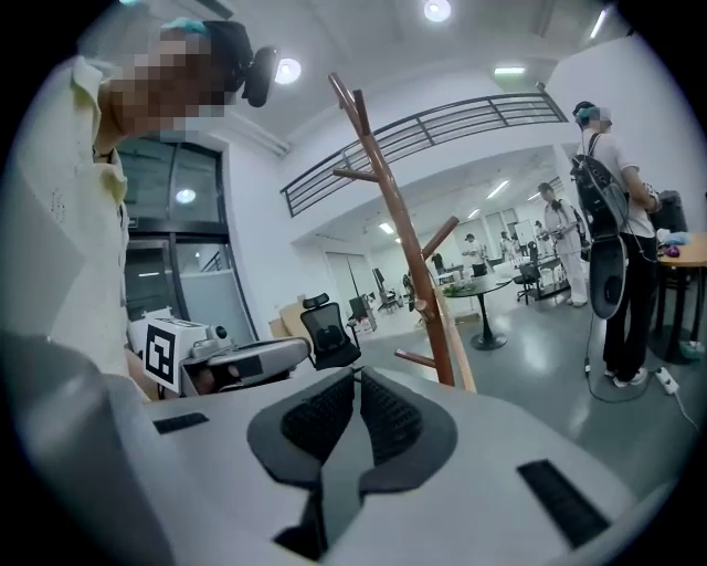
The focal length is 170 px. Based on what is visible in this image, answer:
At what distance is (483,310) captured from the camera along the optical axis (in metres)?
1.67

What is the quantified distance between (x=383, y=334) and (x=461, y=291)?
101.24 inches

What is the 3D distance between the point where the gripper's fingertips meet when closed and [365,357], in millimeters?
2903

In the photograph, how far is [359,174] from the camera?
293 mm

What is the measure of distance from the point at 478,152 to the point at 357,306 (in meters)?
4.44

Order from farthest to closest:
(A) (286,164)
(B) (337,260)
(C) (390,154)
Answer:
(B) (337,260) → (A) (286,164) → (C) (390,154)

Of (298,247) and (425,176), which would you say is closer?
(425,176)

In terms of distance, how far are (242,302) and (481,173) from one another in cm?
498.0

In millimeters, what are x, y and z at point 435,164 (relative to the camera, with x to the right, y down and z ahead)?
(1265, -1945, 2232)

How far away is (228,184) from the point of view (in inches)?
90.05

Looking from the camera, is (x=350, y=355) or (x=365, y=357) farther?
(x=365, y=357)

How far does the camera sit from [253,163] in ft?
9.21

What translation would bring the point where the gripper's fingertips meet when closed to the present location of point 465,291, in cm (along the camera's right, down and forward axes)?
(114.0, 2.9, 147.6)

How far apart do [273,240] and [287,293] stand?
108.4 cm

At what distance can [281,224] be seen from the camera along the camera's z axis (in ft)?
10.82

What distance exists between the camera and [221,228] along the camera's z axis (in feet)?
7.38

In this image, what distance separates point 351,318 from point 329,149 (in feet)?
14.25

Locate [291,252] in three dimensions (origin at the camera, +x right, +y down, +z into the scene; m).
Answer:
(-1.436, -0.662, 3.399)

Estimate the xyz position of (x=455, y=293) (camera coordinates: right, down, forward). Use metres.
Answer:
(1.038, 0.107, 1.627)

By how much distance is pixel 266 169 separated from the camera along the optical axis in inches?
124.49

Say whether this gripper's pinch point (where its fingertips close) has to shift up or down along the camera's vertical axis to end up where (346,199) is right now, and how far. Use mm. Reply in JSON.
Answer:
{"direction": "up", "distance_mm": 1603}

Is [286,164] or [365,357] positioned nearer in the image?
[365,357]

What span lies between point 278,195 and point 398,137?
9.332ft

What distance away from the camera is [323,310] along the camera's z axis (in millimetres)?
2213

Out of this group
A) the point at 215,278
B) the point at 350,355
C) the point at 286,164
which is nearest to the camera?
the point at 350,355

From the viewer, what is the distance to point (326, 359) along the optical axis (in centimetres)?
182.2

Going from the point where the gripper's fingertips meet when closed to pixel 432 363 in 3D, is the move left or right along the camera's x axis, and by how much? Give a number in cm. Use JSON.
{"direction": "right", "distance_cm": 15.9}
